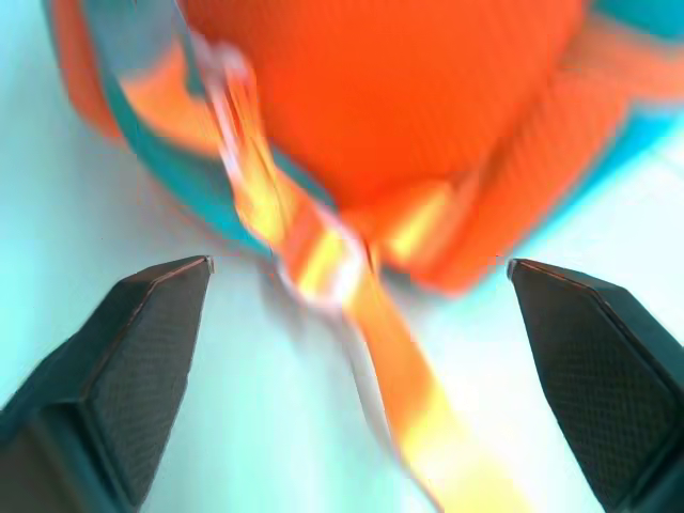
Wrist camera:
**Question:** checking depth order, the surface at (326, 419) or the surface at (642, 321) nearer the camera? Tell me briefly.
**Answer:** the surface at (642, 321)

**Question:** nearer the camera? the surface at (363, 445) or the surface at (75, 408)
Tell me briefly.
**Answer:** the surface at (75, 408)

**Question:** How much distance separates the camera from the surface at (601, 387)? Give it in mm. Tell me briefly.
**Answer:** Depth: 69 millimetres.

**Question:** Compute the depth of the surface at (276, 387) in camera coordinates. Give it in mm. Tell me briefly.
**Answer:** Estimated at 158 millimetres.

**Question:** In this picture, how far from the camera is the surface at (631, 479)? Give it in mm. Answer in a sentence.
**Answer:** It's 63 millimetres away.

